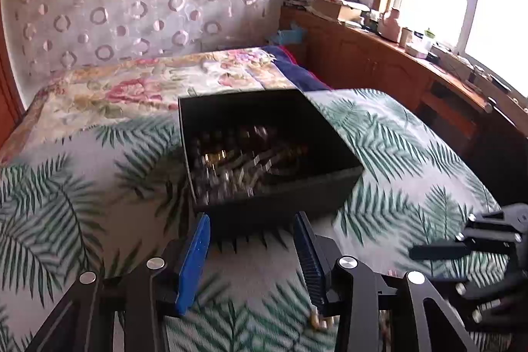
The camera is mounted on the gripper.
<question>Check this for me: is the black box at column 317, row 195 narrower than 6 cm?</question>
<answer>No</answer>
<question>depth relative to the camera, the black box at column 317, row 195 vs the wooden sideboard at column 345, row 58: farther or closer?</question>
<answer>Closer</answer>
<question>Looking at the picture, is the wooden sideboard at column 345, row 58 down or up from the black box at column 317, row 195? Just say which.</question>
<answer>Up</answer>
